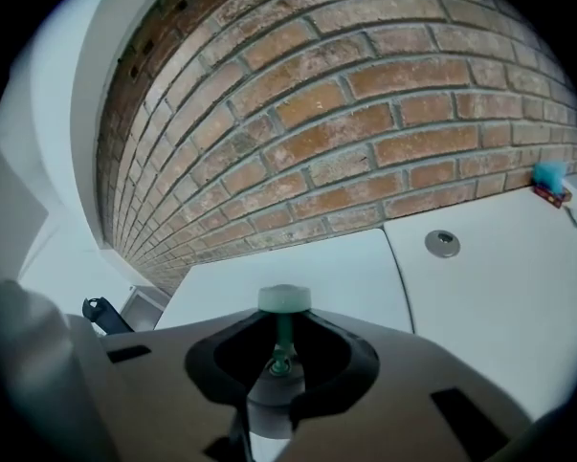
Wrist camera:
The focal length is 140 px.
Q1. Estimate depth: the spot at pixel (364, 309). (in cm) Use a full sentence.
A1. The z-distance from the camera to the spot at pixel (364, 309) is 19.3 cm.

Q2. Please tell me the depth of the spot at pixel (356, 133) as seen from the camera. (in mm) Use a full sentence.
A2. The estimated depth of the spot at pixel (356, 133) from the camera is 201 mm.

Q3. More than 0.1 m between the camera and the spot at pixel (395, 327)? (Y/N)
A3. Y

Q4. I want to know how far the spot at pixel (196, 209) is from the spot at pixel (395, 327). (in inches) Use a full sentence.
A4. Measured in 3D, the distance from the spot at pixel (196, 209) to the spot at pixel (395, 327) is 20.6 in.

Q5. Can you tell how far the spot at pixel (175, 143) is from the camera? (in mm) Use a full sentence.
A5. The spot at pixel (175, 143) appears at a camera distance of 259 mm.

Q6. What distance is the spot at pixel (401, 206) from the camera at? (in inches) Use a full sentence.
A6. The camera is separated from the spot at pixel (401, 206) by 10.2 in.

